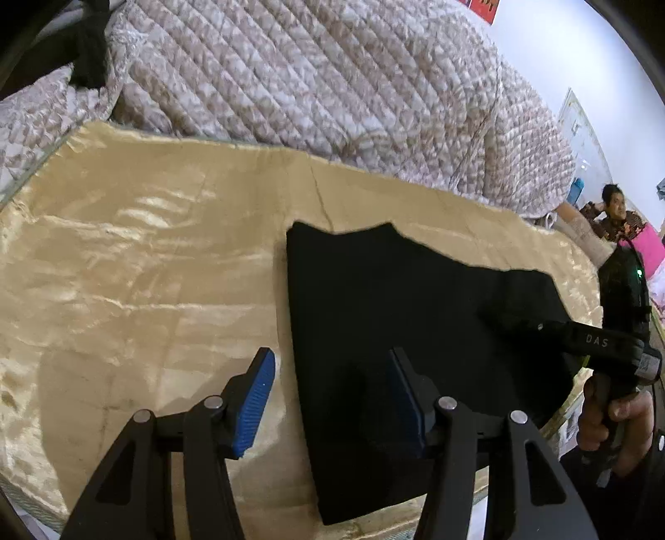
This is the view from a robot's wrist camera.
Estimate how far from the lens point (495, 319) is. about 202 mm
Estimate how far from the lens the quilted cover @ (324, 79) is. about 350 mm
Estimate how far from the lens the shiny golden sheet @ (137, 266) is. about 156 mm
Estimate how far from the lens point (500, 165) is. about 506 mm
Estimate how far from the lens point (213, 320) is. about 147 mm
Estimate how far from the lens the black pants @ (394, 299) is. about 188 mm
